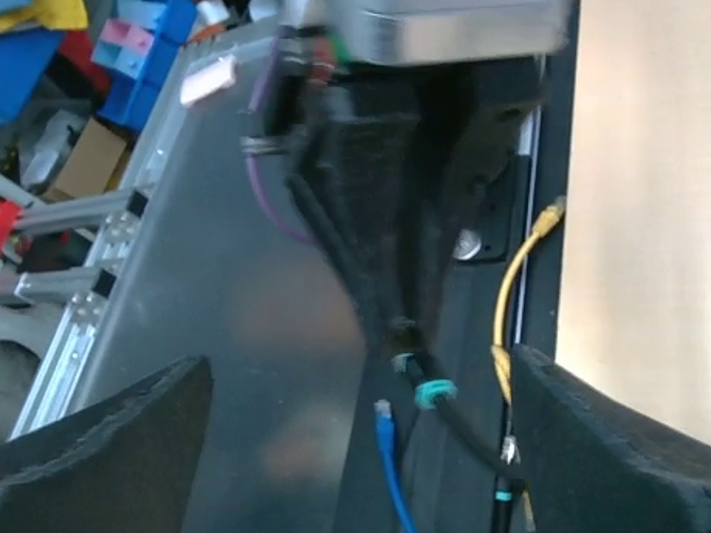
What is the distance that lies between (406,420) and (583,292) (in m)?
0.17

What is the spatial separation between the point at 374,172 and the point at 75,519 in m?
0.12

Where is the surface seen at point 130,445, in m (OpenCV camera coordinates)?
(-0.037, 0.029, 0.101)

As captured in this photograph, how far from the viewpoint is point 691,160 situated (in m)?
0.46

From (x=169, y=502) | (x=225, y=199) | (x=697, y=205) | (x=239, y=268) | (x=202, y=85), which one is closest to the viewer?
(x=169, y=502)

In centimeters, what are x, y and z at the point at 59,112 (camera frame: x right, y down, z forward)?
(-98.8, -51.4, 209.0)

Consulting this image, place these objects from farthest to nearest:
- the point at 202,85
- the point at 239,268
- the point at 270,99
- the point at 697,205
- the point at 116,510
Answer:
1. the point at 202,85
2. the point at 239,268
3. the point at 697,205
4. the point at 270,99
5. the point at 116,510

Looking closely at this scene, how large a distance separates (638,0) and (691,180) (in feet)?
0.70

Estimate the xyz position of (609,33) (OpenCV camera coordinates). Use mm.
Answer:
(234, -215, 558)

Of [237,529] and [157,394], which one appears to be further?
[237,529]

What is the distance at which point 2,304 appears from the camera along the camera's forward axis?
84.7 centimetres

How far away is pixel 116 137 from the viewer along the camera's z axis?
2.11 m

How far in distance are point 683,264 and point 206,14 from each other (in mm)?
1942

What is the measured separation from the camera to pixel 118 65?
6.313ft

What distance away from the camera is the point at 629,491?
2.93 inches

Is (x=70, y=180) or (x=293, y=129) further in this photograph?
(x=70, y=180)

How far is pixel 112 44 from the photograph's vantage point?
2.00 m

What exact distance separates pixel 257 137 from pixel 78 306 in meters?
0.61

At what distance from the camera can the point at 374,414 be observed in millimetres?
485

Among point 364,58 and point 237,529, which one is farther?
point 237,529

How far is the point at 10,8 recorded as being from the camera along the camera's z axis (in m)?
1.56

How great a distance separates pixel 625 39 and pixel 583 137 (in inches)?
4.36

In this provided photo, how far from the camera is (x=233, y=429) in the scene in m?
0.55
